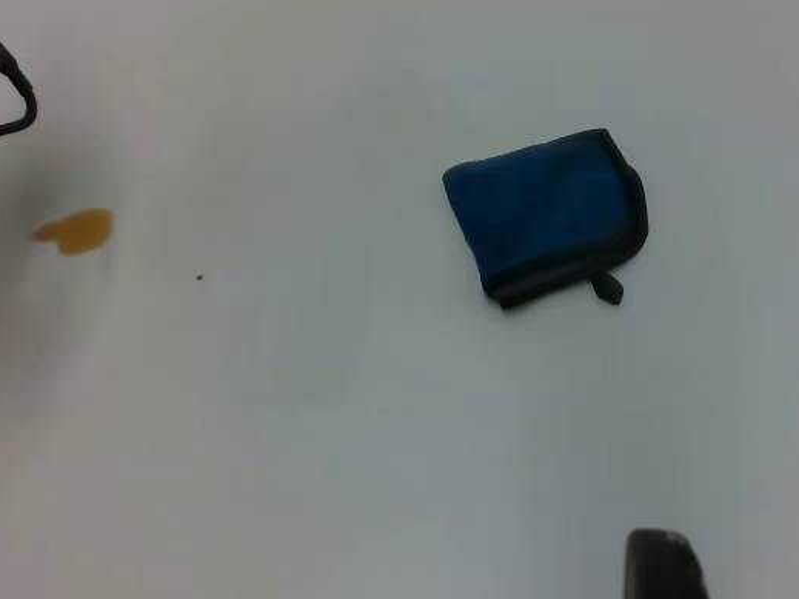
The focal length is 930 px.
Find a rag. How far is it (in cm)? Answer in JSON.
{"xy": [542, 208], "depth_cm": 57.4}
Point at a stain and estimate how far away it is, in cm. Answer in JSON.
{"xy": [76, 231], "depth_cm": 60.5}
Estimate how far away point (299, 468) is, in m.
0.510
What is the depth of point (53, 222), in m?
0.610
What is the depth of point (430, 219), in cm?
59.7
